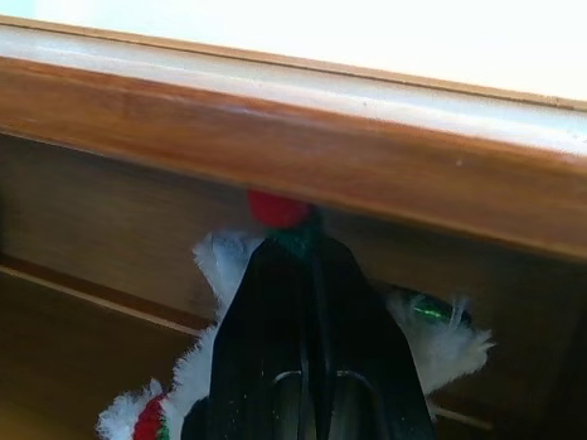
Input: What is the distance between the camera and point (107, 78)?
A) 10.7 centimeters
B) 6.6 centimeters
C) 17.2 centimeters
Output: B
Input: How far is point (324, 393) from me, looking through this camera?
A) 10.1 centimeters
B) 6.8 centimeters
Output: B
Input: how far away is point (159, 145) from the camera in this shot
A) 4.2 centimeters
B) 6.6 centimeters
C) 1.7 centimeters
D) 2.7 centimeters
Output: B
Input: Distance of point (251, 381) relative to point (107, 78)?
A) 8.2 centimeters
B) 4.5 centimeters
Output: B
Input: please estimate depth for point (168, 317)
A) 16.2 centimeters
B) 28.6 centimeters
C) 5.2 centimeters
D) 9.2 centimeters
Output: B
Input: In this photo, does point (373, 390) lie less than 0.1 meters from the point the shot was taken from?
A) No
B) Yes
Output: B
